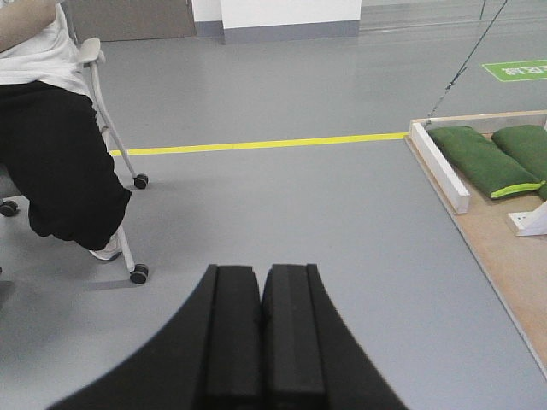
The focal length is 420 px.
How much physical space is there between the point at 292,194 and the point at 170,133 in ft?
2.614

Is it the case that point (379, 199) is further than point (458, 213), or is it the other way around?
point (379, 199)

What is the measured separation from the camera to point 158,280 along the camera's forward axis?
1.314 meters

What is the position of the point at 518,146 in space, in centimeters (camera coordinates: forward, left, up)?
(162.7, -96.9, 15.6)

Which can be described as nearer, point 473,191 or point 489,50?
point 473,191

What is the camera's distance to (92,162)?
98.4cm

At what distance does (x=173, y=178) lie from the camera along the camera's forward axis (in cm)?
176.8

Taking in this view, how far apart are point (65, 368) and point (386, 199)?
3.749 ft

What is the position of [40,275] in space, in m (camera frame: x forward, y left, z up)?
(1.371, 0.708, -0.281)

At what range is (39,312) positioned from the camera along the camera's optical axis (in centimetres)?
125.1

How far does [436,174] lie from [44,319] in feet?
4.563

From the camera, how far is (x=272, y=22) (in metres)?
3.085

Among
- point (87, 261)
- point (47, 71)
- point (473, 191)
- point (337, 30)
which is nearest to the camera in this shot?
point (47, 71)

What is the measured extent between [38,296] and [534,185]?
65.08 inches

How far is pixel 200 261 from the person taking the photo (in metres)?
1.368

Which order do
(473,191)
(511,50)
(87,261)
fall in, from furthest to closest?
(511,50) > (473,191) > (87,261)

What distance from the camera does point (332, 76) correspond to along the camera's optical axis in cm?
253.9

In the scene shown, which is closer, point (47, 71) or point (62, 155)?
point (62, 155)

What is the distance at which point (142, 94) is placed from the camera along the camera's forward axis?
2508 mm

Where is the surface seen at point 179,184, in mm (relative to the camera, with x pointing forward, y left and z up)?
(1729, 341, 10)

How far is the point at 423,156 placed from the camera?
171.3cm

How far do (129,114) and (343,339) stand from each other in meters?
2.368

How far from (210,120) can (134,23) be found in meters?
1.624
